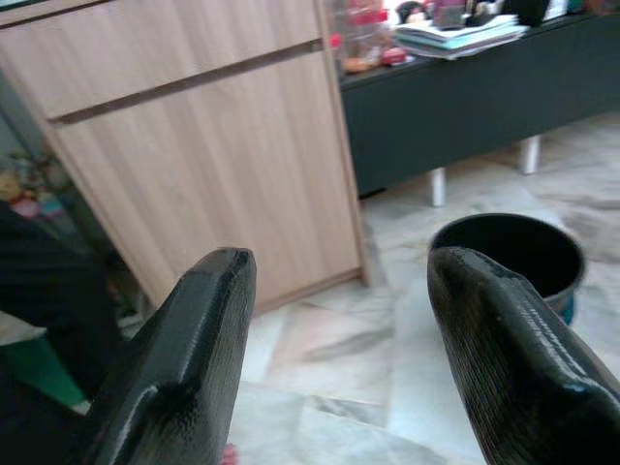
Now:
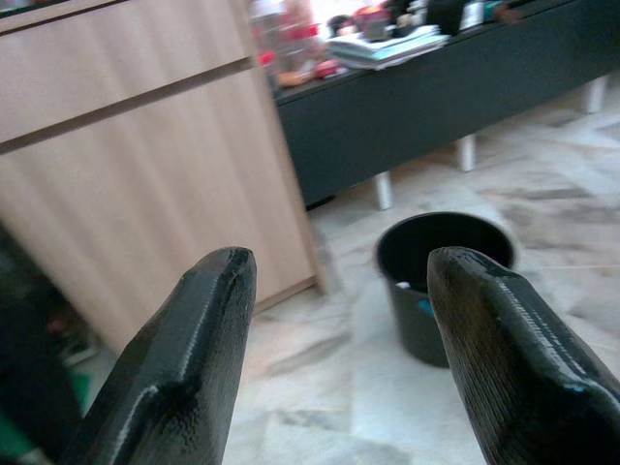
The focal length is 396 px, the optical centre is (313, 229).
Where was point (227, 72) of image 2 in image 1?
[297, 52]
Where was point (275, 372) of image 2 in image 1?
[314, 358]
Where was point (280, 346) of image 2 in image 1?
[320, 333]
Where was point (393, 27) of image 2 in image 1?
[469, 15]
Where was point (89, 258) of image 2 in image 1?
[148, 227]
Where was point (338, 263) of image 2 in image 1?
[384, 256]
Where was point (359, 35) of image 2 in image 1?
[431, 22]
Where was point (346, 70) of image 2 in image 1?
[414, 58]
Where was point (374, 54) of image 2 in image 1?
[446, 43]
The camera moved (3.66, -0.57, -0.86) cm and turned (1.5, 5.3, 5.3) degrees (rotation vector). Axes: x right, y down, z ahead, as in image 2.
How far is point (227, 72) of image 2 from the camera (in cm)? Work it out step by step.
Match in image 1: (297, 52)
Lens distortion: small
Without the rotation = (297, 52) rotated by (-1.5, -5.3, -5.3) degrees = (245, 67)
Parallax in x = 245 - 227 = 18 px
Pixels from centre = 245 - 313 = -68 px
Depth = (focal length * move right - pixels from centre * move ahead) / parallax = (396 * 3.66 - (-68) * (-0.86)) / 18 = (1449.36 - 58.48) / 18 = 1390.88 / 18 = 77.3 cm
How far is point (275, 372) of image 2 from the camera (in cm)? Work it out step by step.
Match in image 1: (314, 358)
Lens distortion: small
Without the rotation = (314, 358) rotated by (-1.5, -5.3, -5.3) degrees = (290, 371)
Parallax in x = 290 - 275 = 15 px
Pixels from centre = 290 - 313 = -23 px
Depth = (focal length * move right - pixels from centre * move ahead) / parallax = (396 * 3.66 - (-23) * (-0.86)) / 15 = (1449.36 - 19.78) / 15 = 1429.58 / 15 = 95.3 cm
